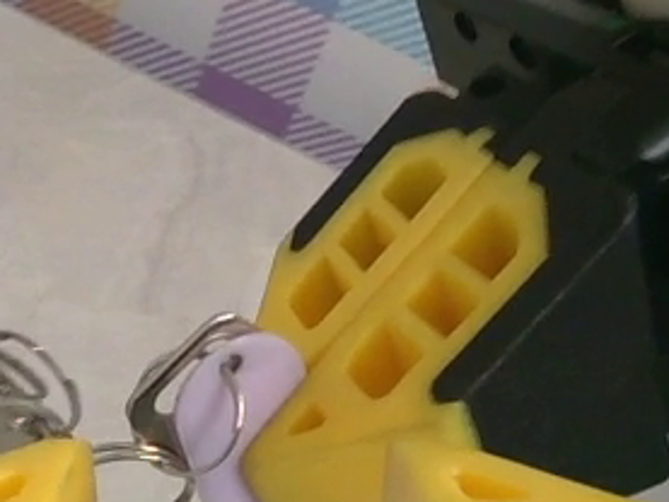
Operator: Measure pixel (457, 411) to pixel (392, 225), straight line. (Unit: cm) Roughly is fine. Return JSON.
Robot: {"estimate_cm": 3}
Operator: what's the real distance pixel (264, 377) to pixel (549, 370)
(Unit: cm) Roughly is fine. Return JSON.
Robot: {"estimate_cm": 4}
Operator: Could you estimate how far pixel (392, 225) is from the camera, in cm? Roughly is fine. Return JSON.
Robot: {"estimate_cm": 16}
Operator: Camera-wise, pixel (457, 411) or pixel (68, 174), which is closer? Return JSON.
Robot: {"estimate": "pixel (457, 411)"}
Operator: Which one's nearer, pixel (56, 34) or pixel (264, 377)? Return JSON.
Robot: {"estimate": "pixel (264, 377)"}
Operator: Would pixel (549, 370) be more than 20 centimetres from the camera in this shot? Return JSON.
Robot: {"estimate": false}
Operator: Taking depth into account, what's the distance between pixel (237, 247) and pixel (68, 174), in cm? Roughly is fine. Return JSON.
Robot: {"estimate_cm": 12}
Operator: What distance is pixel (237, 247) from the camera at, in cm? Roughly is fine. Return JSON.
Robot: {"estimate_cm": 63}
